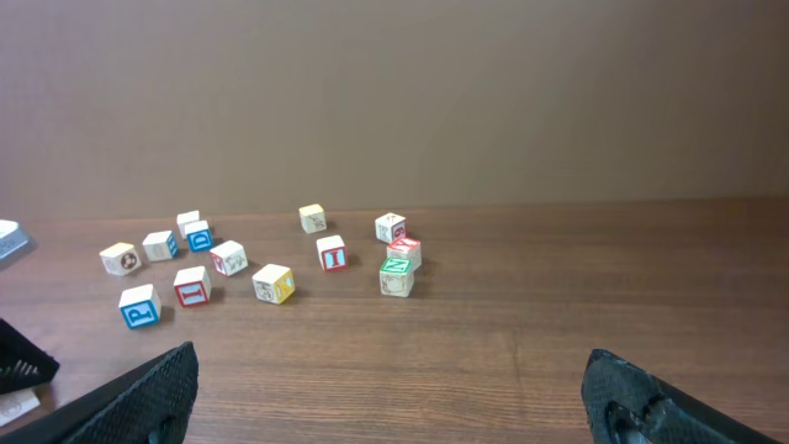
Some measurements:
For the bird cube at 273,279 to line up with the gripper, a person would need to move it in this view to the right.
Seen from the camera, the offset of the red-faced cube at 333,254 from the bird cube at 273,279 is 2.2 inches right, 0.9 inches up and 2.2 inches forward.
